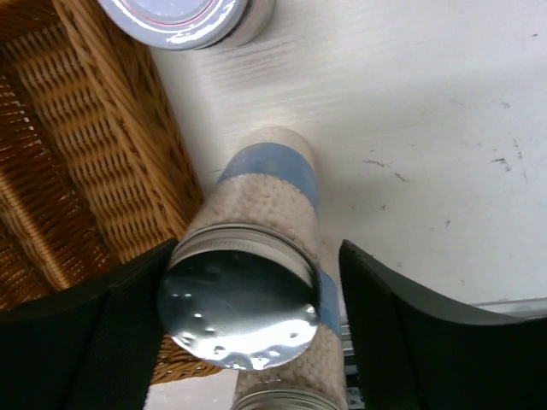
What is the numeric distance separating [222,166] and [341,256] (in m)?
0.134

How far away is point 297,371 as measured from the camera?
155mm

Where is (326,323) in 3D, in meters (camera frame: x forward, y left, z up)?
(0.187, -0.030, -0.063)

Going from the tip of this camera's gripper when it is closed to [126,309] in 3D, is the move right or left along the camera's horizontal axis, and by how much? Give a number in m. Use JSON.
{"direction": "left", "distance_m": 0.036}

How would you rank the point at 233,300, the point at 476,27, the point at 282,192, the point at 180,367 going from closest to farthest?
the point at 233,300, the point at 282,192, the point at 476,27, the point at 180,367

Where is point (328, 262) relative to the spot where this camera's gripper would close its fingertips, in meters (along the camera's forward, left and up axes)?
(0.121, -0.051, -0.026)

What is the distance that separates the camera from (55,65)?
222 millimetres

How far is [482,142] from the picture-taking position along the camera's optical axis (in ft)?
0.730

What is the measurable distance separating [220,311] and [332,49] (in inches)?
6.83

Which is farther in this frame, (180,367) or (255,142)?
(180,367)

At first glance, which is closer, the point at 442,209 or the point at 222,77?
the point at 222,77

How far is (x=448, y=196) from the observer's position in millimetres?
242

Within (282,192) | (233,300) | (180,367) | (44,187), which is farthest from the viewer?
(180,367)

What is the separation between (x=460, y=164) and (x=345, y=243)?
140 millimetres

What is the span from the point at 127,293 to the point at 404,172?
0.663 ft

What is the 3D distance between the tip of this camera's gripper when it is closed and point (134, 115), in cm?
9.7

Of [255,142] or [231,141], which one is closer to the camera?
[255,142]

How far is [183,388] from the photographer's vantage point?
0.364 m

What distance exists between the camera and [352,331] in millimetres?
125

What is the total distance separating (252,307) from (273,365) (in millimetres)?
28

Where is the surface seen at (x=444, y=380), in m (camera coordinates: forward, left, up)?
(0.062, -0.032, -0.032)

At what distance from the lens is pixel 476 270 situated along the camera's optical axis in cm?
26.8

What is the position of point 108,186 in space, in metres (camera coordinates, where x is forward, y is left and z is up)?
(0.258, 0.128, 0.018)

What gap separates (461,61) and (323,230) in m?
0.145

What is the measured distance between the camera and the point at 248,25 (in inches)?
6.12

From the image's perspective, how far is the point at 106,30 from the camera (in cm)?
16.5

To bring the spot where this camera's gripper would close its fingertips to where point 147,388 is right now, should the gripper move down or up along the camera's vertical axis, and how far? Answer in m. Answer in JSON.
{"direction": "down", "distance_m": 0.044}
